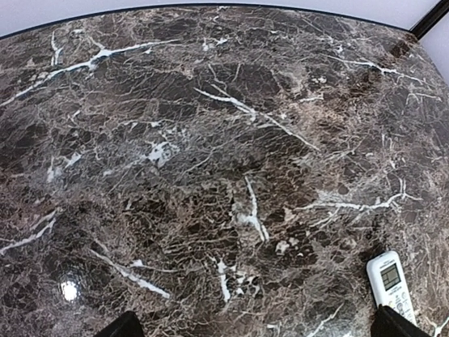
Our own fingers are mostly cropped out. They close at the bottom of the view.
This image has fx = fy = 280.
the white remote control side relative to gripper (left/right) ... Right
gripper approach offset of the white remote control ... 15 cm
